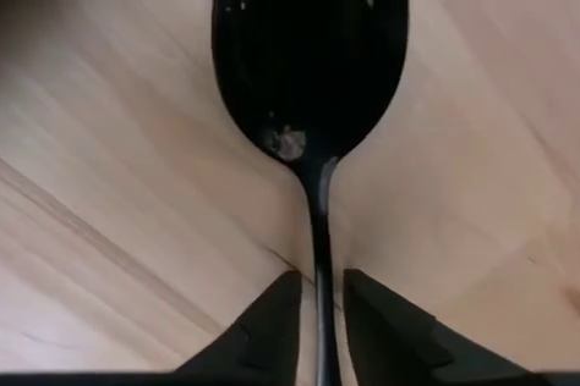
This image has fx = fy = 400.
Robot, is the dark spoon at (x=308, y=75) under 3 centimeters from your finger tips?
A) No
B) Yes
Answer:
A)
